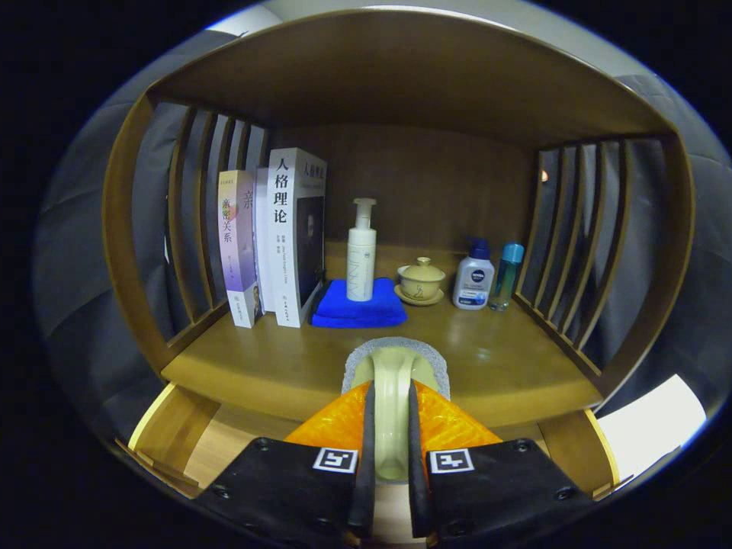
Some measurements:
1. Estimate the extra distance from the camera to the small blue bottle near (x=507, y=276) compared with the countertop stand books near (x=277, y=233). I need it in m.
0.080 m.
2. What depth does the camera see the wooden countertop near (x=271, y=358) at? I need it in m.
The camera is 0.262 m from the wooden countertop near (x=271, y=358).
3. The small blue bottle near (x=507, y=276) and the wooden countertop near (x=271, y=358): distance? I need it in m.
It comes to 0.378 m.
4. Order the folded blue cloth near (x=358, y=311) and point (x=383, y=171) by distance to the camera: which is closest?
It's the folded blue cloth near (x=358, y=311).
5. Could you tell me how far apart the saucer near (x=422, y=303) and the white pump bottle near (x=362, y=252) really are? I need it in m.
That's roughly 0.135 m.
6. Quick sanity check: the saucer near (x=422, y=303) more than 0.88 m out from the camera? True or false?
False
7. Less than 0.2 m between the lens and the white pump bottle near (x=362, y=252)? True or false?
False
